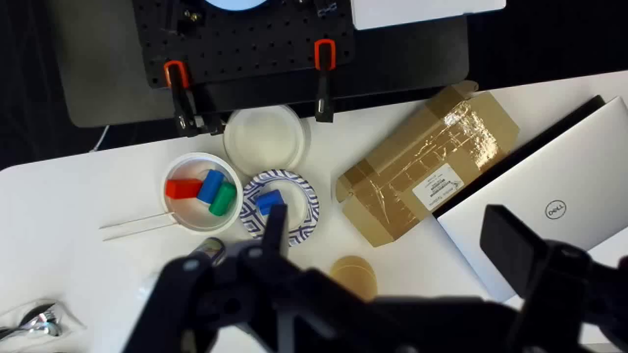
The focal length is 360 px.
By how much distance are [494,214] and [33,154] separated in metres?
1.950

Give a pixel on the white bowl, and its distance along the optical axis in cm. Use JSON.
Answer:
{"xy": [196, 215], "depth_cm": 70.4}

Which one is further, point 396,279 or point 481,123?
point 396,279

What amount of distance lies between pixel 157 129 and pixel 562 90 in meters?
1.234

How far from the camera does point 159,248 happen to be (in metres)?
0.746

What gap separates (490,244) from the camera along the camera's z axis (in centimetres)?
15.3

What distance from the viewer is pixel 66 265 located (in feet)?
2.528

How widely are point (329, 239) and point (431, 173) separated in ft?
0.776

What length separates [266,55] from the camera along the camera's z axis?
51.6 cm

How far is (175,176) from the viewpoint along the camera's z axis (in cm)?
69.0

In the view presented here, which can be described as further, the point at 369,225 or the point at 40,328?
the point at 40,328

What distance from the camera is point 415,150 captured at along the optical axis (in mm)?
609

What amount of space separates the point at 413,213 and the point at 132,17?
1.797 ft

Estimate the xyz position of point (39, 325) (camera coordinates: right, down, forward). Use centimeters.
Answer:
(-60.2, 32.2, 78.6)

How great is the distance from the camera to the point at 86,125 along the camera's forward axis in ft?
1.863

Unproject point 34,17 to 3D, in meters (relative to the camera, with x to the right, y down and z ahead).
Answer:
(-1.136, -0.646, 1.455)

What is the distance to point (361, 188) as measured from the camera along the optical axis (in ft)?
2.058
